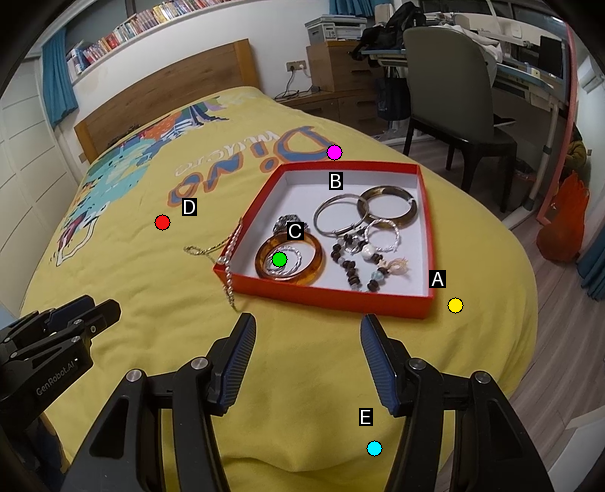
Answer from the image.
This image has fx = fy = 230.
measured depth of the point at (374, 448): 12.1 cm
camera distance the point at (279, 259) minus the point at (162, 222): -9.6 cm
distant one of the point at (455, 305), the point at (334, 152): The point at (334, 152)
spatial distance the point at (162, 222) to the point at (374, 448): 43.1 cm
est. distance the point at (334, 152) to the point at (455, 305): 33.9 cm
